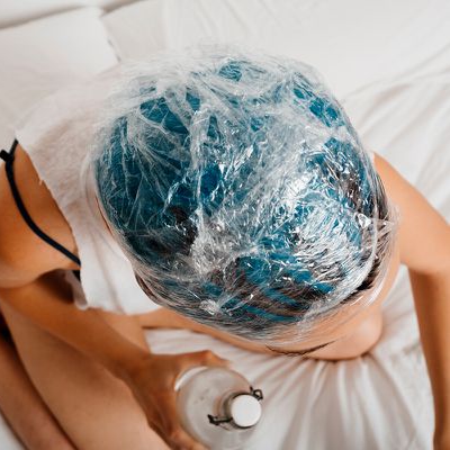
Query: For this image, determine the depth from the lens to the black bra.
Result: about 27.5 inches
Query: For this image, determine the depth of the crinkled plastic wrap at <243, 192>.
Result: about 21.3 inches
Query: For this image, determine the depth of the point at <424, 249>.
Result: about 28.0 inches
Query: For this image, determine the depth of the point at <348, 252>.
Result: about 22.0 inches
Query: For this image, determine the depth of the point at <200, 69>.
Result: about 23.0 inches
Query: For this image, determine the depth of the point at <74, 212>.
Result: about 27.0 inches
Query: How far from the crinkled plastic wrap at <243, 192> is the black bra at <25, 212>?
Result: about 9.1 inches
